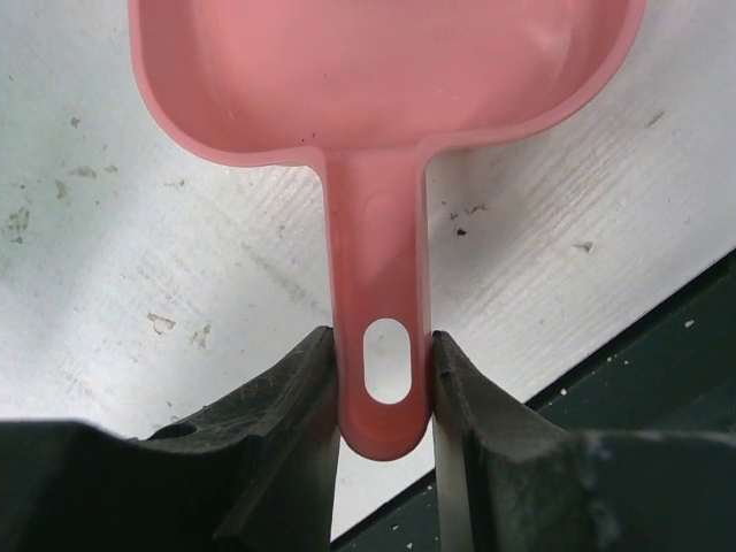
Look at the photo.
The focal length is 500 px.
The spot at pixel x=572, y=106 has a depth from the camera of 12 cm.
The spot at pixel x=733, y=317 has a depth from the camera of 18 cm.
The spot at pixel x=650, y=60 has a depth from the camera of 16 cm.
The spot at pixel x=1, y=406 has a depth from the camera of 30 cm.
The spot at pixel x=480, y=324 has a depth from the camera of 21 cm.
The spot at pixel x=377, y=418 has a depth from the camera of 13 cm.
